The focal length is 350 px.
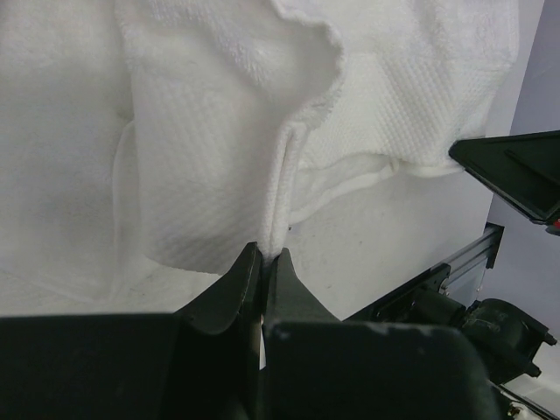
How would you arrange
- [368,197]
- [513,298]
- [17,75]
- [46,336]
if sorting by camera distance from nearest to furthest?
[46,336], [17,75], [368,197], [513,298]

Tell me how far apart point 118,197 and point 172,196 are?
0.054 metres

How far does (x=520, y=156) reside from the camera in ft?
0.812

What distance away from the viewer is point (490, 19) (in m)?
0.232

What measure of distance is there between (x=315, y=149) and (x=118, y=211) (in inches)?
5.09

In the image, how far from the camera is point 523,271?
0.647 meters

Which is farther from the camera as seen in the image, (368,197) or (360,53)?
(368,197)

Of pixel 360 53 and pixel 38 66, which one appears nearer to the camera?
pixel 38 66

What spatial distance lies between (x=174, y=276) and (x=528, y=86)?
2.175 feet

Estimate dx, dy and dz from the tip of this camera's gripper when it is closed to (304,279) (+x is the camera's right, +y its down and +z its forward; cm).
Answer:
(3.0, 4.4, 17.0)

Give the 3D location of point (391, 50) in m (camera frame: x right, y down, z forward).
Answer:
(0.076, -0.110, 0.228)

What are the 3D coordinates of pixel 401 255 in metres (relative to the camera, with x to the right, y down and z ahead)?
(0.155, 0.052, 0.434)

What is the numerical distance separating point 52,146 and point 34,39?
1.73 inches

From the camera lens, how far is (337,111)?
0.775 ft

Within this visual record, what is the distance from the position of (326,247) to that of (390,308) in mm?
176

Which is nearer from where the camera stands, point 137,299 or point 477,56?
point 137,299

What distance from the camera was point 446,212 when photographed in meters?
0.487

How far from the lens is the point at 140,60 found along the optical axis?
145mm

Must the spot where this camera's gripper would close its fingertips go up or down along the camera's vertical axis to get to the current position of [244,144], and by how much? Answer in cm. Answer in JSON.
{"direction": "up", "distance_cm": 4.6}

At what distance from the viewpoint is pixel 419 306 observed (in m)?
0.466

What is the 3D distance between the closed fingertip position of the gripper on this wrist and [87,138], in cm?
10.2

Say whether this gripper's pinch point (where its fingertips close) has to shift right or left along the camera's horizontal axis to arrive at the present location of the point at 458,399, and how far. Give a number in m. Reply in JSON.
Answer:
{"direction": "right", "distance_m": 0.020}

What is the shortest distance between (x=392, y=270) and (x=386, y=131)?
0.748ft

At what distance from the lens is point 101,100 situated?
0.533 feet

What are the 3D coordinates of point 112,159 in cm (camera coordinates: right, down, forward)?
(-8.4, -2.8, 17.4)

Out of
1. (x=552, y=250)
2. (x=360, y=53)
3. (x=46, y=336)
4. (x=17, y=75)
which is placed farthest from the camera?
(x=552, y=250)

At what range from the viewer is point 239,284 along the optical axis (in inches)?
3.83
